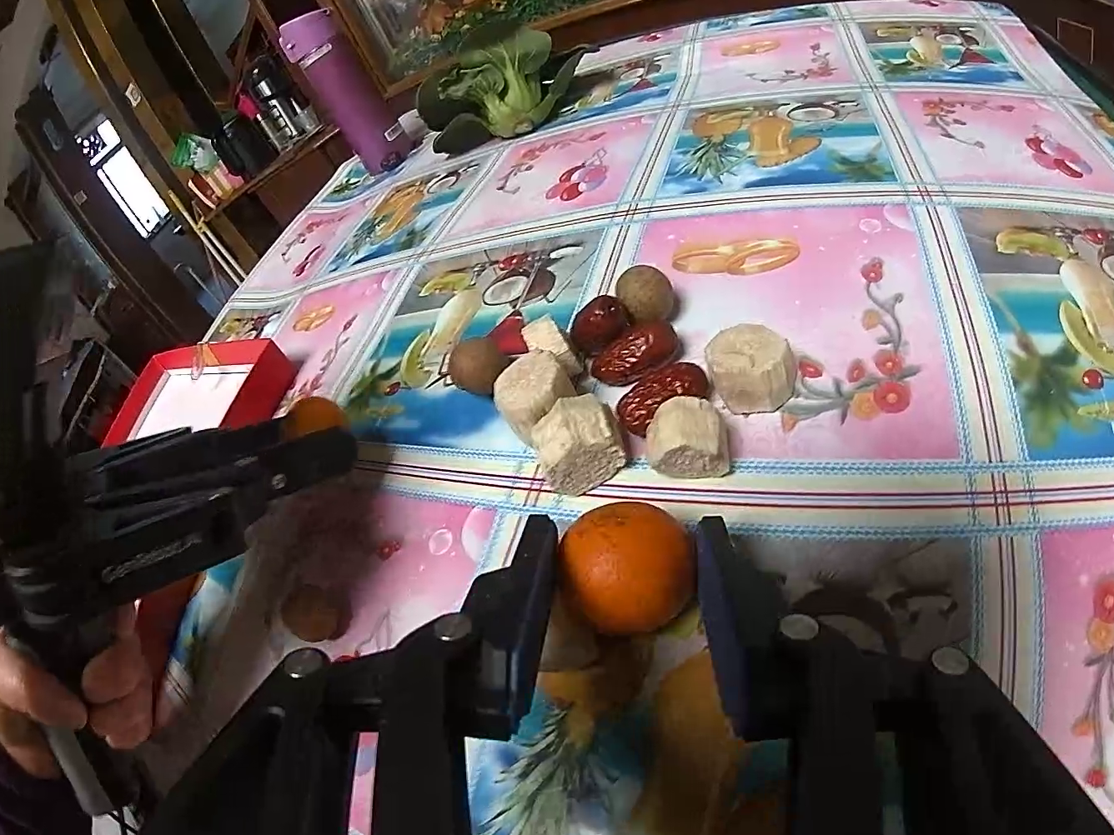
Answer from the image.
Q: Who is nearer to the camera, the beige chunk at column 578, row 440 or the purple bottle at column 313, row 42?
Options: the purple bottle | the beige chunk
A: the beige chunk
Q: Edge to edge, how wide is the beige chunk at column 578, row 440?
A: 2.4 centimeters
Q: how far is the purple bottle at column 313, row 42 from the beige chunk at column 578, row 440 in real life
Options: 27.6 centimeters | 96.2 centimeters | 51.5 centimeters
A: 51.5 centimeters
